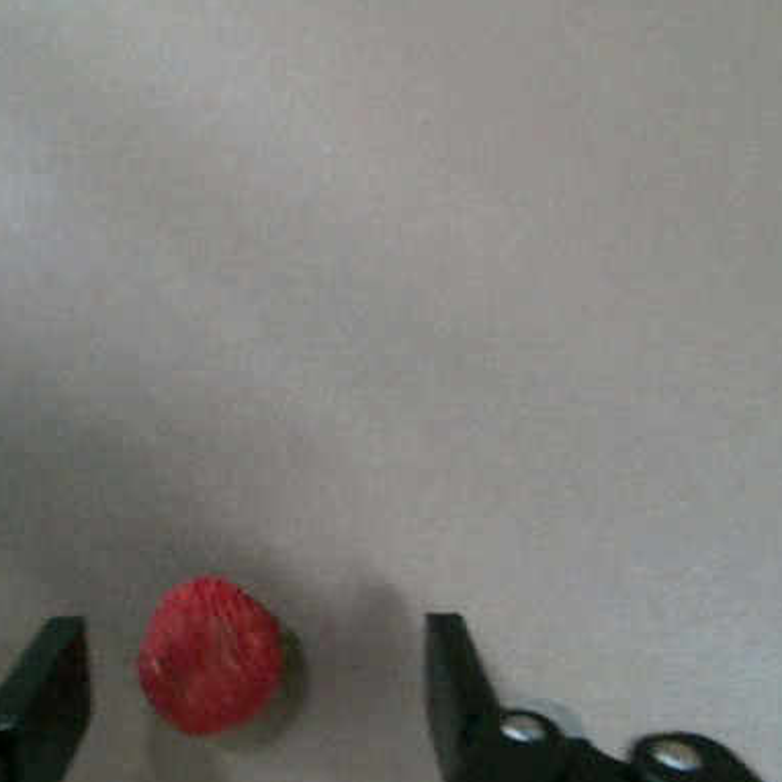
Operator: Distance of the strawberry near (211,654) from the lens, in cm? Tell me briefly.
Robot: Around 16.6 centimeters.
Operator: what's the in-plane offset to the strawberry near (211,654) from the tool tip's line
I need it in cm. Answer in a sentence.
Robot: Slide 0.9 centimeters to the left and 0.3 centimeters down.
